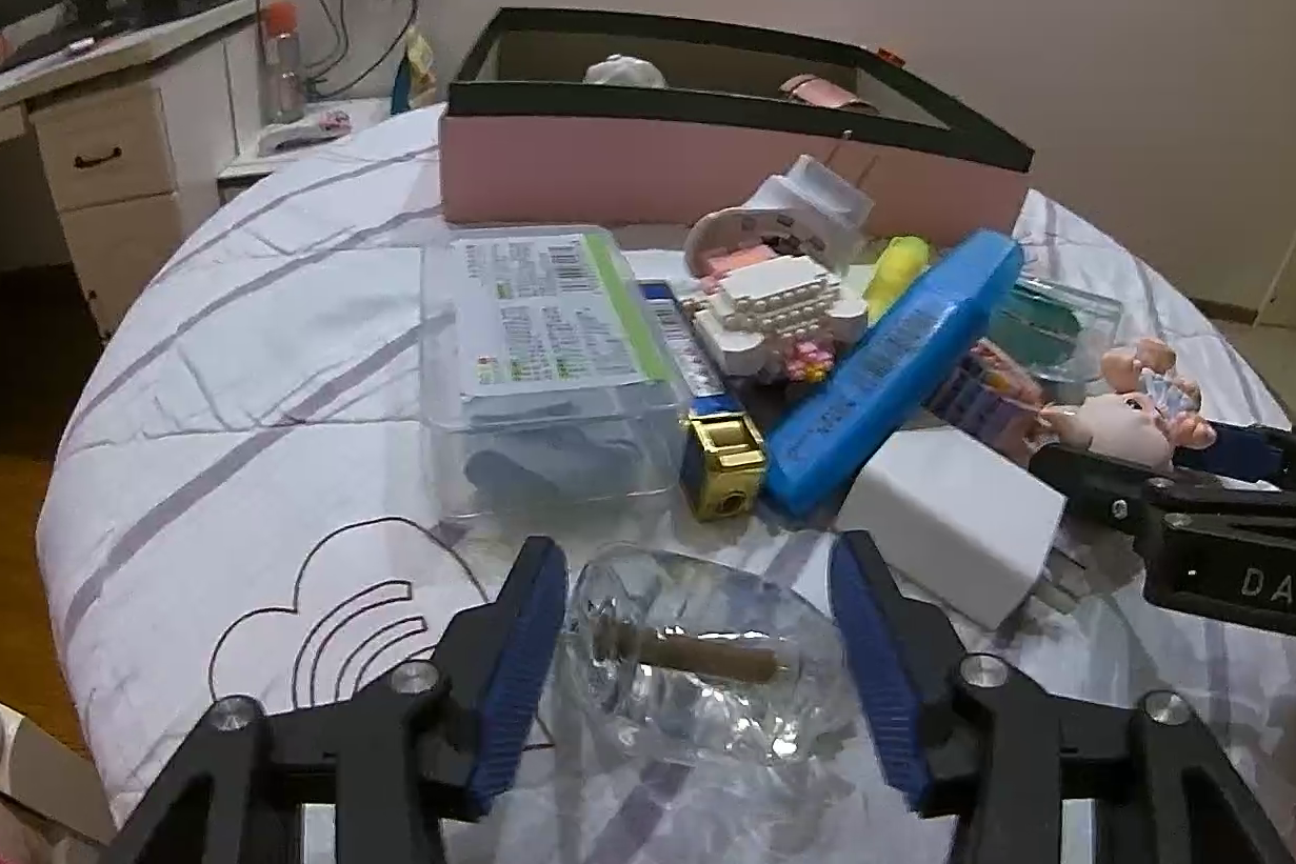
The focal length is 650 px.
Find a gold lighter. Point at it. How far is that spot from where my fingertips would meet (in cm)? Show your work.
Where the fingertips would meet: pixel (689, 552), depth ≈ 13.1 cm
Gold lighter: pixel (726, 457), depth ≈ 14.4 cm
Ahead = object depth - fingertip depth = 14.4 - 13.1 = 1.3 cm
Right of the fingertips ≈ 0.8 cm
Down from the fingertips ≈ -1.8 cm
Distance = √(ahead² + right² + down²) = √(1.3² + 0.8² + (-1.8)²) = 2.4 cm
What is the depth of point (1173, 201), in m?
1.784
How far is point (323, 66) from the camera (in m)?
1.114
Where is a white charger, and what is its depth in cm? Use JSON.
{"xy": [960, 519], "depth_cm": 13.5}
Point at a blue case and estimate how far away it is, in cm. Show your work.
Location: (925, 334)
Edge pixels: (861, 341), (924, 400)
Apparent size = √((924 - 861)² + (400 - 341)²) = 86 px
True size ≈ 2.3 cm
Distance = focal length × true size / apparent size = 650 × 2.3 / 86 = 17.4 cm
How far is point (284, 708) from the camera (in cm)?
9.3
